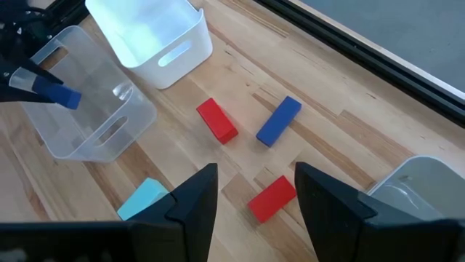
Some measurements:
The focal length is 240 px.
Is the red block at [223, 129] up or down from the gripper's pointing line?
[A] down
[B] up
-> A
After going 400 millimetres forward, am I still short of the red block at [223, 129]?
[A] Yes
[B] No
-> B
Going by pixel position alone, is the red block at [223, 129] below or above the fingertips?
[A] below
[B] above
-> B
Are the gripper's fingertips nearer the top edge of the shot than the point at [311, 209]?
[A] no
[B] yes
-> B
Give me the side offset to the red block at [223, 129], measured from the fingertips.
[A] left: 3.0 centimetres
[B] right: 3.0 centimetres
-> A
